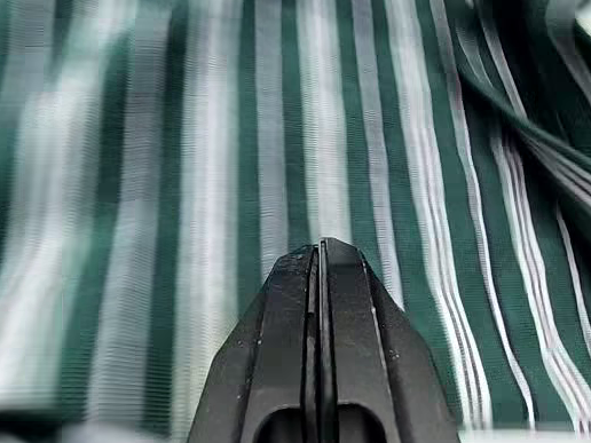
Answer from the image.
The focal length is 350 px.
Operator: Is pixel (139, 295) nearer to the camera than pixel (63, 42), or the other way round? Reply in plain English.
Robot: Of pixel (63, 42) and pixel (139, 295), the one in front from the camera's view is pixel (139, 295).
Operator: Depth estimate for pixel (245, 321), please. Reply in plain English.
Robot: The distance between the lens and pixel (245, 321) is 6.5 centimetres.
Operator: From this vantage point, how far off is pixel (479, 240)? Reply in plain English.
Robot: From the look of it, pixel (479, 240) is 13.2 centimetres from the camera.
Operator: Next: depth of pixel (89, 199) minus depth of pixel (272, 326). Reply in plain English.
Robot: From the viewpoint, pixel (89, 199) is farther than pixel (272, 326) by approximately 4.8 centimetres.
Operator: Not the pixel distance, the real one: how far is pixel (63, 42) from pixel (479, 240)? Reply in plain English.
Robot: Measured in 3D, the distance from pixel (63, 42) to pixel (479, 240) is 16.8 centimetres.
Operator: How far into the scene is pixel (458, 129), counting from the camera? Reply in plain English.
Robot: The camera's distance to pixel (458, 129) comes out to 14.8 centimetres.
